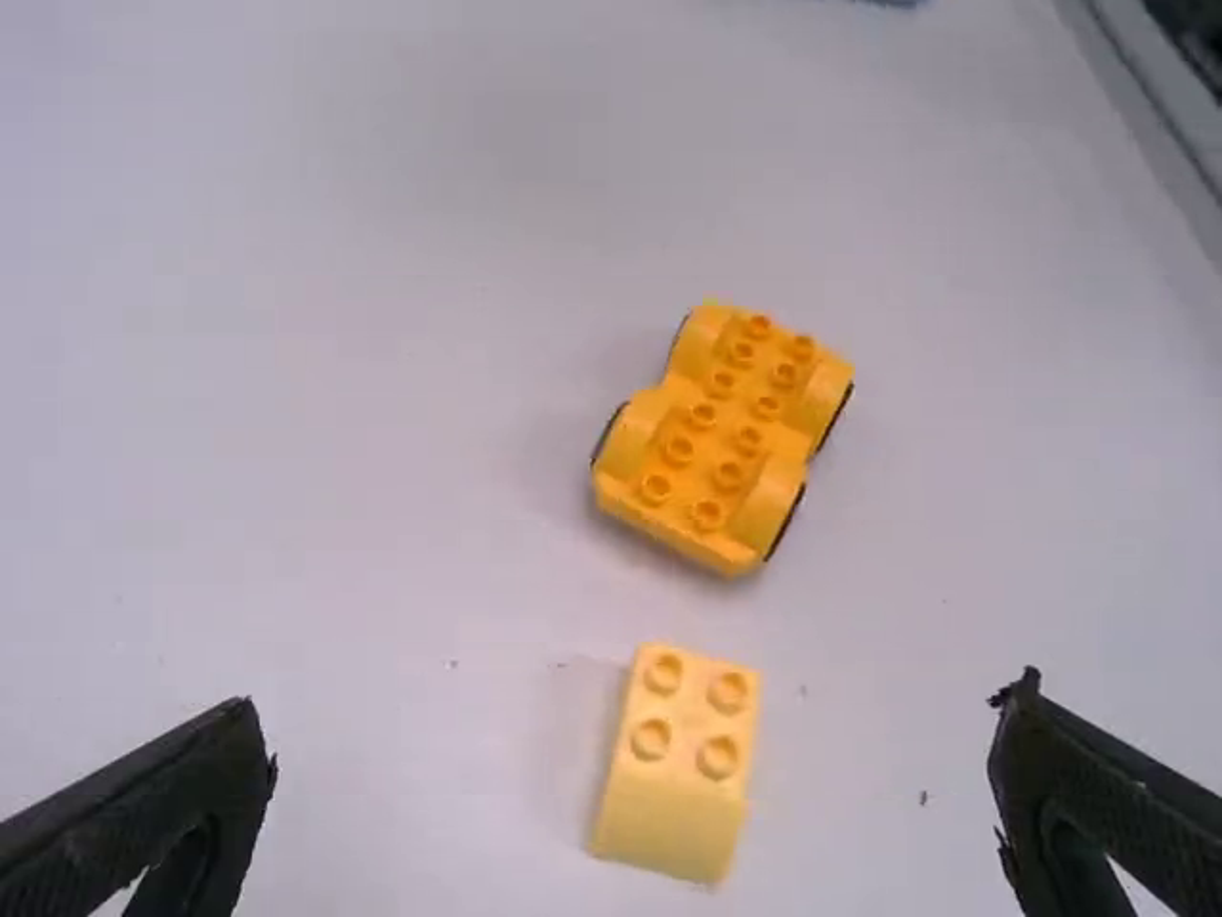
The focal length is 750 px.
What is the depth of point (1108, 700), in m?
0.222
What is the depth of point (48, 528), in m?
0.205
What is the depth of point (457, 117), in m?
0.340
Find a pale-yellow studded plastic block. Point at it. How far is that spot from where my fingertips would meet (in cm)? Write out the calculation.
Where the fingertips would meet: pixel (631, 736), depth: about 9.5 cm
Pale-yellow studded plastic block: pixel (673, 810), depth: about 17.0 cm
Forward = object depth - fingertip depth = 17.0 - 9.5 = 7.5 cm
Right of the fingertips: about 1.0 cm
Down from the fingertips: about 4.5 cm
Straight-line distance = sqrt(forward^2 + right^2 + down^2) = sqrt(7.5^2 + 1.0^2 + 4.5^2) = 8.8 cm
